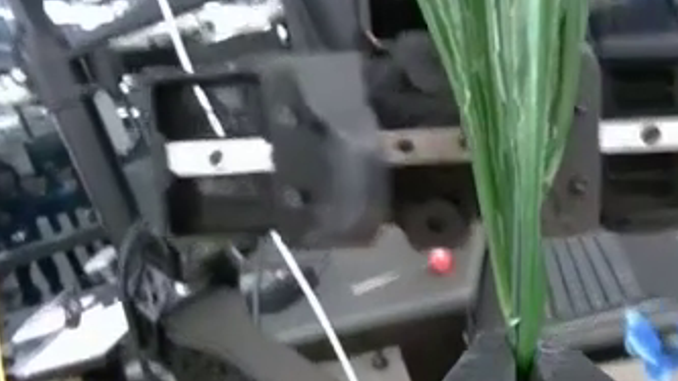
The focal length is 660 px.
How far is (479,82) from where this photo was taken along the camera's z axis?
10.2 centimetres

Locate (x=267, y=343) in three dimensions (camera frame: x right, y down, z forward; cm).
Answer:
(-5.2, 11.5, 49.8)

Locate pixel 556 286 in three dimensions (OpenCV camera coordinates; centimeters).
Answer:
(26.4, 11.5, 76.6)

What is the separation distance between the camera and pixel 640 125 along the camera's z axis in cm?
20.7

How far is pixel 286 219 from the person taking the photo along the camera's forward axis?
21.5 cm

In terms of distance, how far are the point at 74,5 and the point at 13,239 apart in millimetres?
1210

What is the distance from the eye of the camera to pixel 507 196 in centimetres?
10.2

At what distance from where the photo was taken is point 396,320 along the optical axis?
2.361 ft

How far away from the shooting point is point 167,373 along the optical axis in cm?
51.5

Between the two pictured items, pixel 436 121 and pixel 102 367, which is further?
pixel 102 367

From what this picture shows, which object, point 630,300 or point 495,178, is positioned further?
point 630,300

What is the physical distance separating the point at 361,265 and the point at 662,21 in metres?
3.153

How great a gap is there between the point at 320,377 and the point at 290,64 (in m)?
0.322

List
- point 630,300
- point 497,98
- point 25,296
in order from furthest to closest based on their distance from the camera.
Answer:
point 25,296 > point 630,300 > point 497,98

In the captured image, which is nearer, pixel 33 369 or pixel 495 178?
pixel 495 178

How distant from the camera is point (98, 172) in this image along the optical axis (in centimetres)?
86.0

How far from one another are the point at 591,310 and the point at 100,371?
1.293 m

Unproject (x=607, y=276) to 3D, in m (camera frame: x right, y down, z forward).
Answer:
(0.322, 0.101, 0.750)

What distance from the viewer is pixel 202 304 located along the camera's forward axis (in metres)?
0.517

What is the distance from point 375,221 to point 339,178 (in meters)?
0.017

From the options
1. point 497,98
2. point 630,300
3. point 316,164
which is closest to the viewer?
point 497,98

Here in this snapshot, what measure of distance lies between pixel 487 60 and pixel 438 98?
0.368 feet

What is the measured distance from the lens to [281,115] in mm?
208
